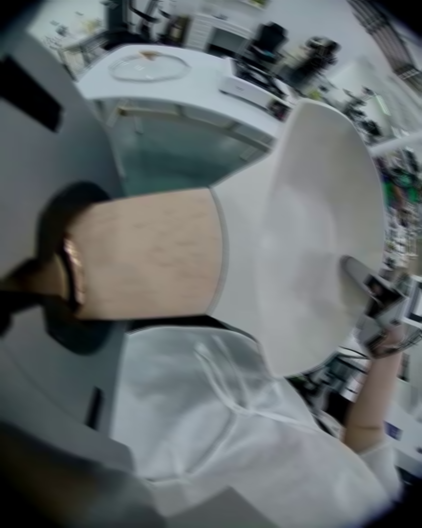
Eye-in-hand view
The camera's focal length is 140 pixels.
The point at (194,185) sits 38.6 inches from the camera.
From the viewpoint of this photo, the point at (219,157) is 40.6 inches away.
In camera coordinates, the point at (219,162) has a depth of 40.9 inches.
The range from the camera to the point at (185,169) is 37.1 inches.
